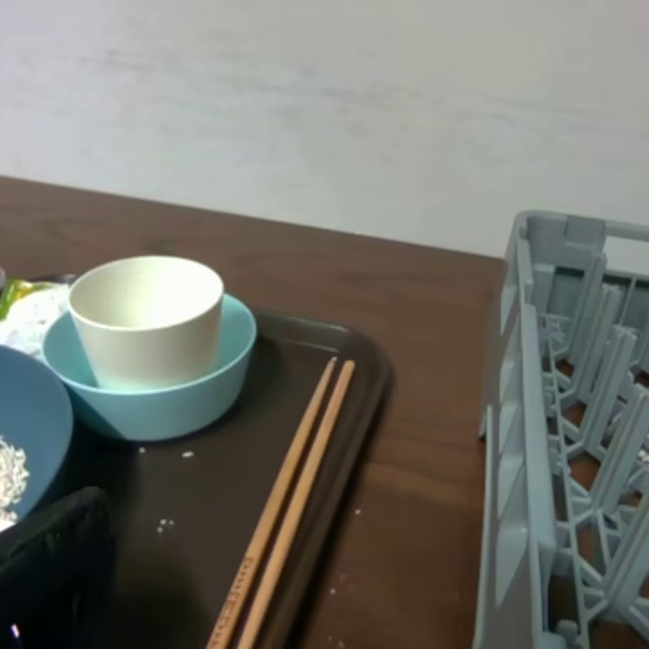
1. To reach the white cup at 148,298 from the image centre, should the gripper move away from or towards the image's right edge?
Away from.
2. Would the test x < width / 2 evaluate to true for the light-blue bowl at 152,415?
Yes.
